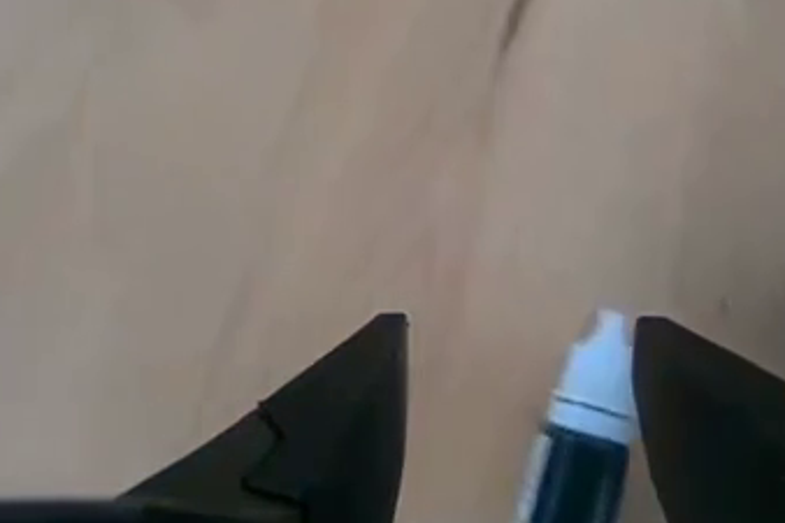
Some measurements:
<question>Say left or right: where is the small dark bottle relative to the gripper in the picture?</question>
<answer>right</answer>
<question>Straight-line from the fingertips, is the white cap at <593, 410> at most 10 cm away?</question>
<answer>yes</answer>
